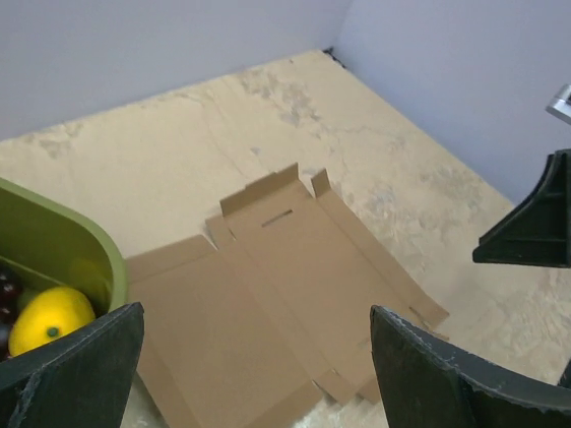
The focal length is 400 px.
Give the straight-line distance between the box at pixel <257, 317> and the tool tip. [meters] 0.317m
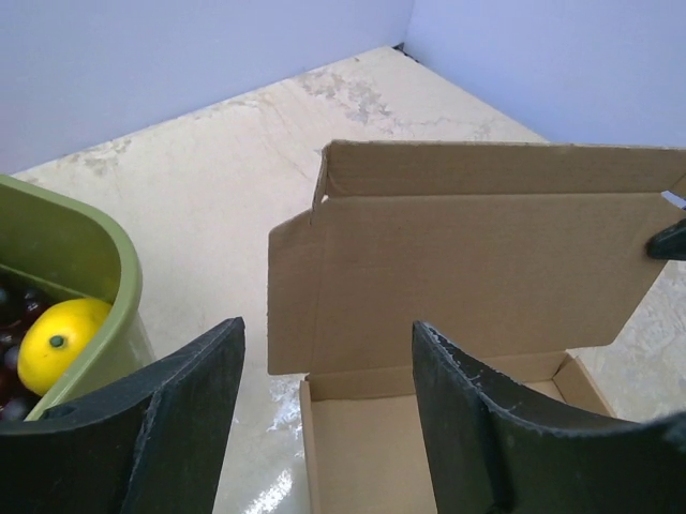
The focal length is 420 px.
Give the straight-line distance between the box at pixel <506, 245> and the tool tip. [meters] 0.124m
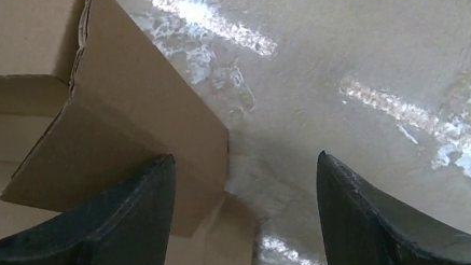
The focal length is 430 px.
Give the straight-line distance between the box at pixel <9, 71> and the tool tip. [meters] 0.078m
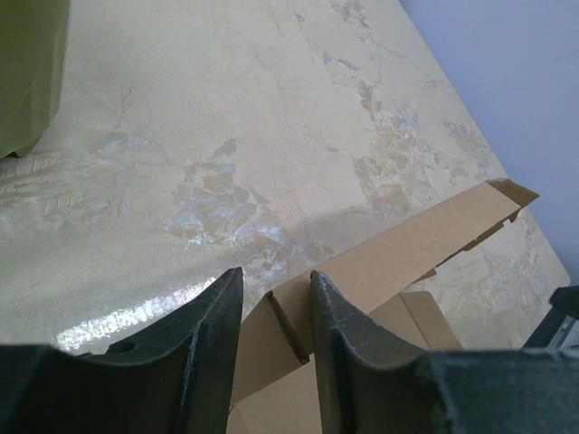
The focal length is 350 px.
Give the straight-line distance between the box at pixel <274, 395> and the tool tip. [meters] 0.147m
